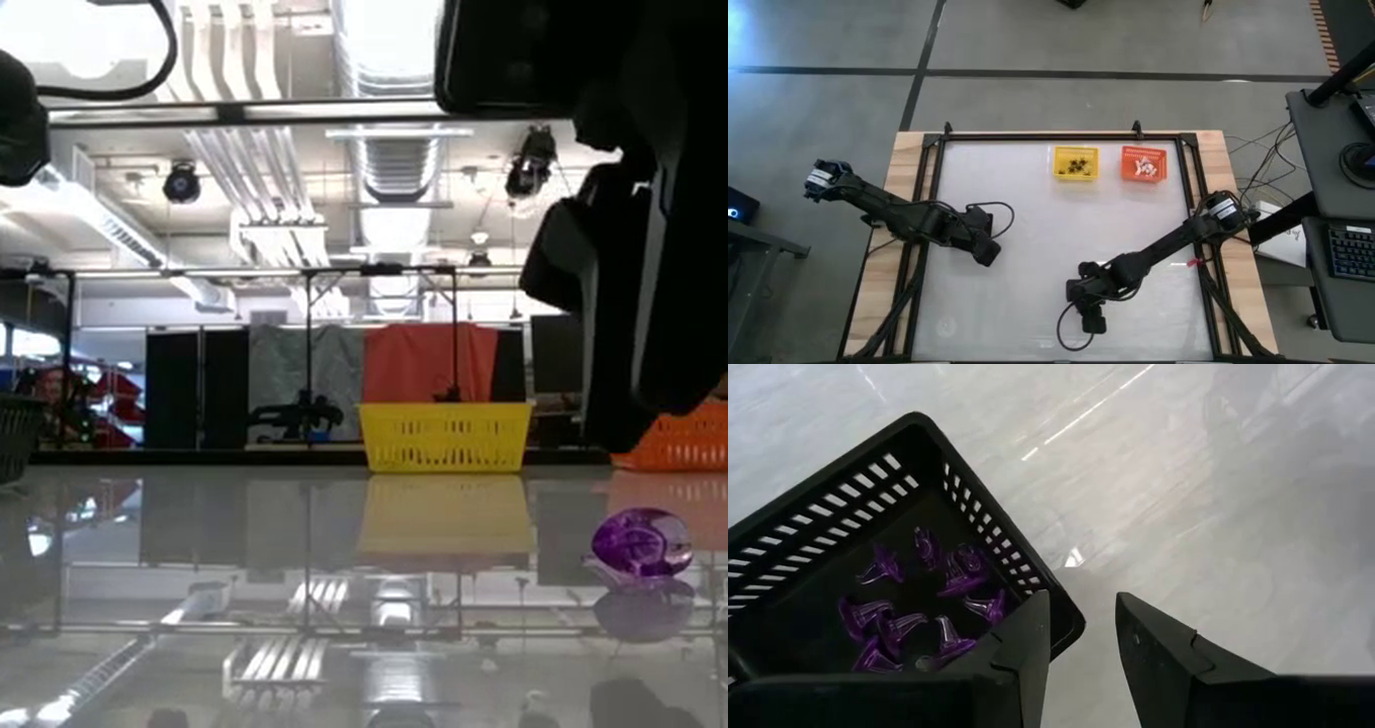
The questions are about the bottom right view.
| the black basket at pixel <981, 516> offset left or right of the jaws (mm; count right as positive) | -44 |
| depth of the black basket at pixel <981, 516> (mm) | 150 |
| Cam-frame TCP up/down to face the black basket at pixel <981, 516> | up |
